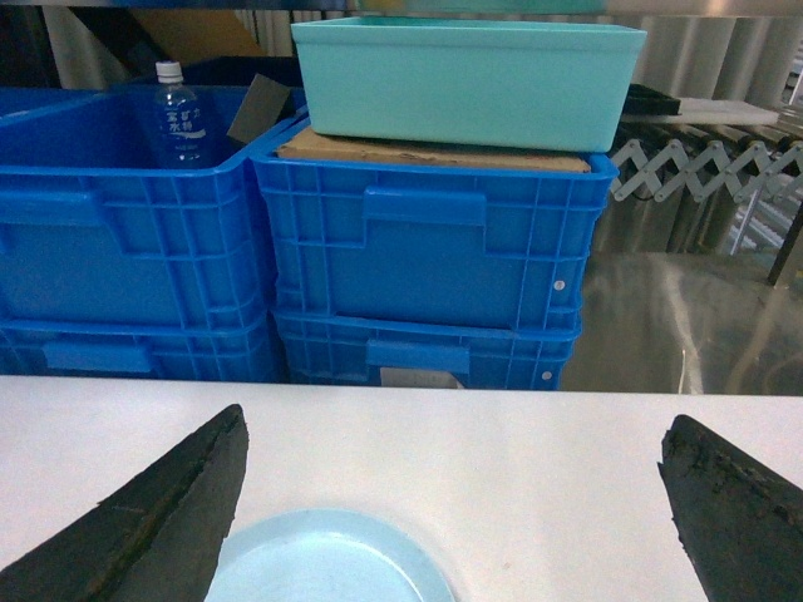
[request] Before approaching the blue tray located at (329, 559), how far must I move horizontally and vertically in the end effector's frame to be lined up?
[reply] left: 0.065 metres; down: 0.241 metres
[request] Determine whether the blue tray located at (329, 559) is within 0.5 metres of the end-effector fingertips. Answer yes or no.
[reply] yes
